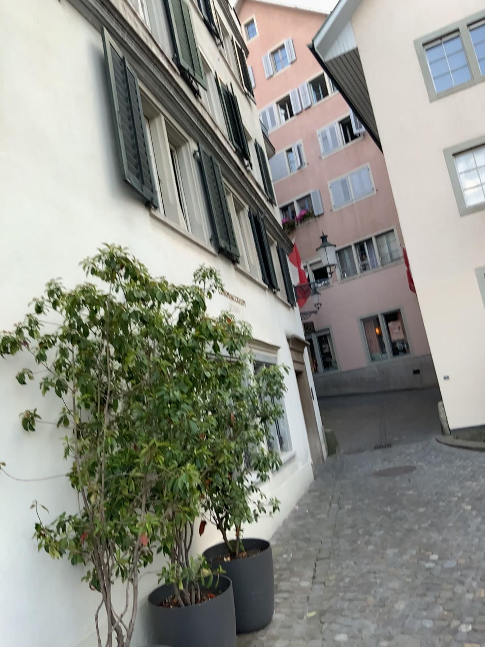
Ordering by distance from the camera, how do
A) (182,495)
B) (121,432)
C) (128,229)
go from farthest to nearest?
(128,229) → (121,432) → (182,495)

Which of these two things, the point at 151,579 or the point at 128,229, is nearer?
the point at 151,579

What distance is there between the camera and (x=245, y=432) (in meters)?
3.55

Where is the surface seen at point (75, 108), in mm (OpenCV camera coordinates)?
(-1270, -1612, 4098)

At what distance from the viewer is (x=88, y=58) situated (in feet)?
14.6

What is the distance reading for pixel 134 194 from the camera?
4.71m

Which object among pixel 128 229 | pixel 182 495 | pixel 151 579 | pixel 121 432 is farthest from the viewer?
pixel 128 229

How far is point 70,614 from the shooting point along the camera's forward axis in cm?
293

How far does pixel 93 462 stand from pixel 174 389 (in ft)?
1.94

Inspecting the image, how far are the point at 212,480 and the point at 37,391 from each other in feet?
3.71

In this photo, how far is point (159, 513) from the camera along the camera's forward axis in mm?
2596

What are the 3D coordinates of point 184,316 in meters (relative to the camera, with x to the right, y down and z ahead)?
(-0.33, -0.03, 3.00)

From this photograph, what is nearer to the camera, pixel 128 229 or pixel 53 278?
pixel 53 278

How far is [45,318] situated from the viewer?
10.5ft

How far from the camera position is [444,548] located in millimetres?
4793

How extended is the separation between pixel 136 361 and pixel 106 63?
10.7ft

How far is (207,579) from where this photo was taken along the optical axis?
3.57 m

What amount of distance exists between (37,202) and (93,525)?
203 centimetres

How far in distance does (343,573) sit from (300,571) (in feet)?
1.27

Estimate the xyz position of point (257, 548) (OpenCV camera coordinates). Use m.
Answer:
(0.11, 1.70, 4.07)

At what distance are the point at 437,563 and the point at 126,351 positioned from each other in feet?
11.1

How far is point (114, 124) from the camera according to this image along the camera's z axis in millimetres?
4602
